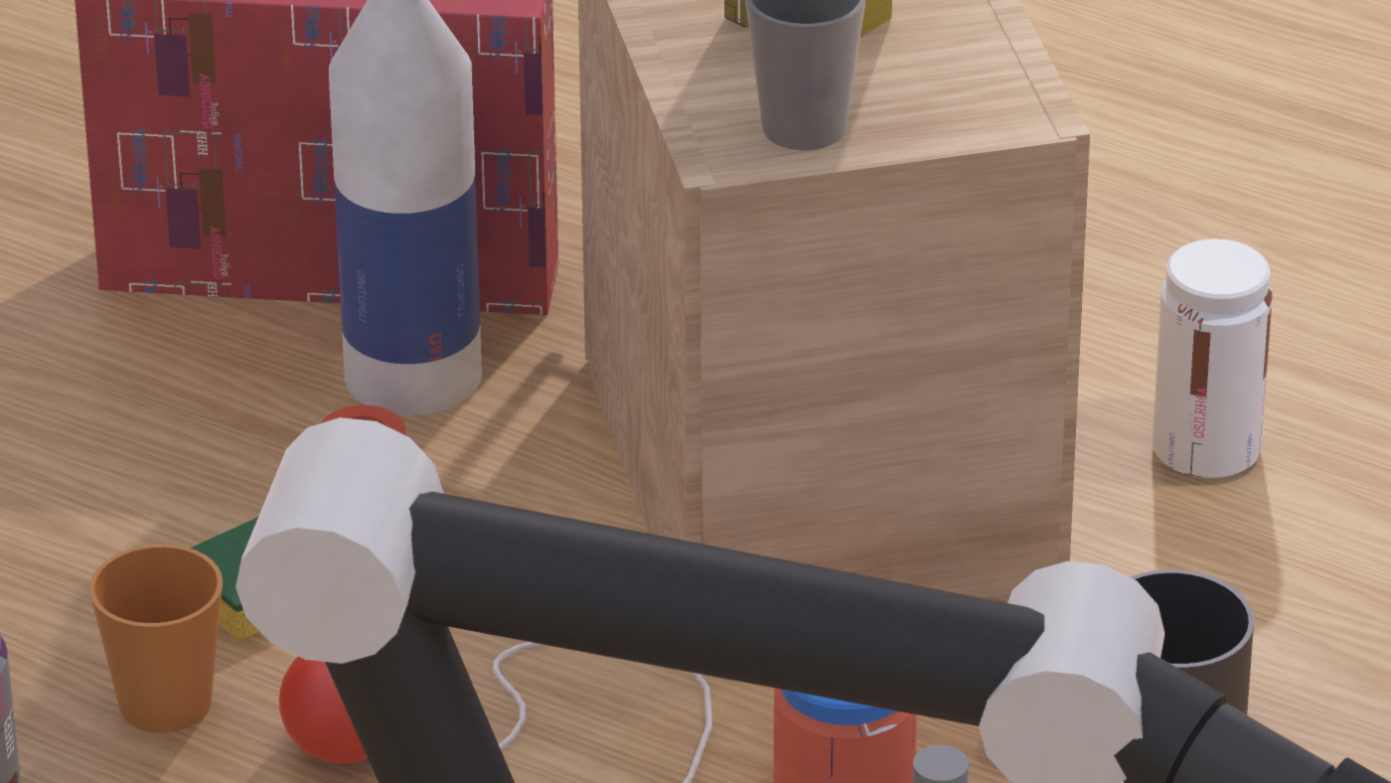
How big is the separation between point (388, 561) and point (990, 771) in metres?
0.697

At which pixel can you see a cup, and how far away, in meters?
[805,68], 3.051 meters

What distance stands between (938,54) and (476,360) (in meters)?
0.431

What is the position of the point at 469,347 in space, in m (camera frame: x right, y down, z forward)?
(-0.143, -0.028, 3.432)

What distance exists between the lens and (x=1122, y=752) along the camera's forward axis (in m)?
2.654

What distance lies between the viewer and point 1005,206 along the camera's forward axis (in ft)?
10.223

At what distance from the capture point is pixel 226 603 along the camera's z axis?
127.87 inches

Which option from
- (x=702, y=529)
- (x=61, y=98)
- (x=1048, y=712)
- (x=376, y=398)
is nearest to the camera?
(x=1048, y=712)

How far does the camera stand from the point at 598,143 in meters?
3.318

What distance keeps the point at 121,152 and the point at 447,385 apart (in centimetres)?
26.3

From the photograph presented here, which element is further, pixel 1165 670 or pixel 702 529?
pixel 702 529

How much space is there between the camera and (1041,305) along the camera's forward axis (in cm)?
316.4

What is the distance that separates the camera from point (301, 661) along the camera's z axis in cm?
314.0

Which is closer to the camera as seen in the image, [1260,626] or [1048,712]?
[1048,712]

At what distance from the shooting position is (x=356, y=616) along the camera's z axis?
256.7 centimetres

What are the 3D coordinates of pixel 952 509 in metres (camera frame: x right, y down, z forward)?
(0.153, 0.070, 3.238)

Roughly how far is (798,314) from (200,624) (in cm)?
39.0

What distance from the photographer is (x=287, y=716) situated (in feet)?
10.288
